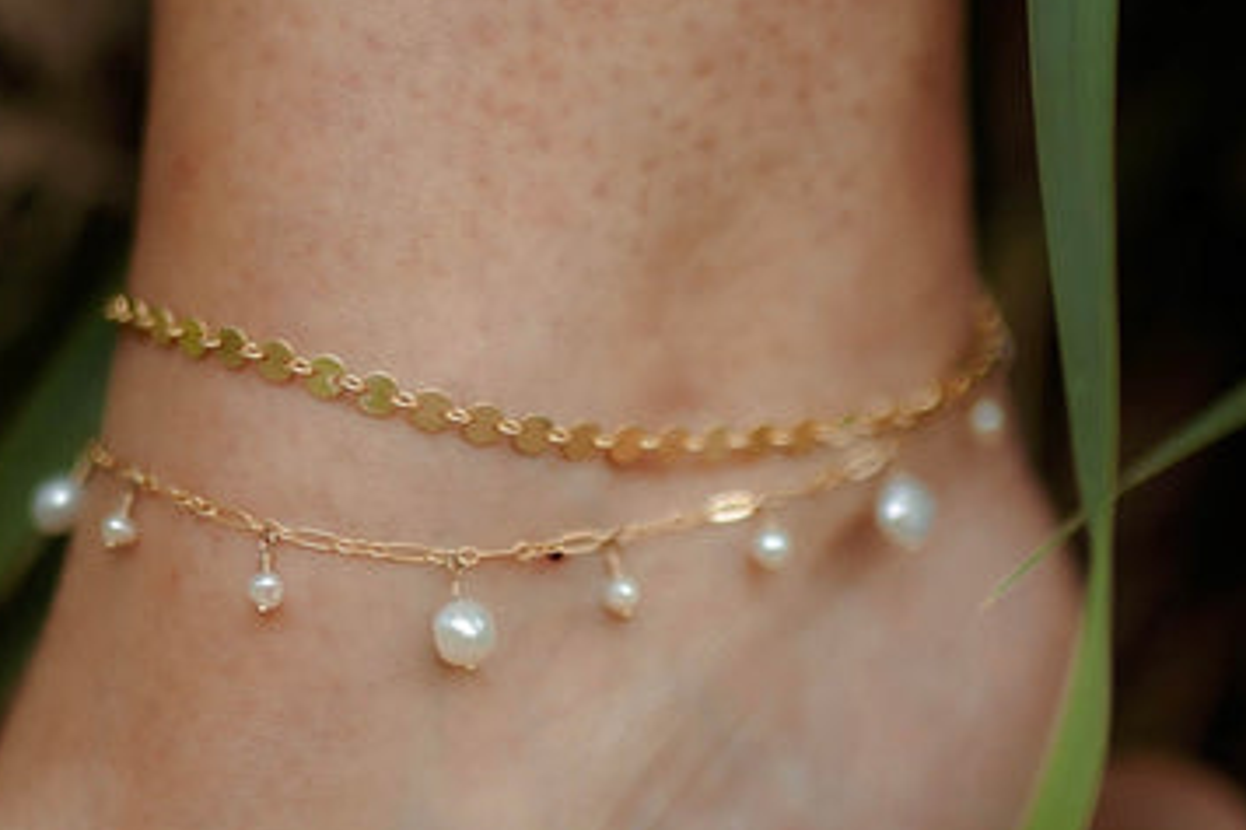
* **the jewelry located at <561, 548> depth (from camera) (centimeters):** 29.0
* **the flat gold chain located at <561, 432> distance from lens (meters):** 0.289
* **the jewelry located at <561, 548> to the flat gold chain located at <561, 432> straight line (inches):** 0.4
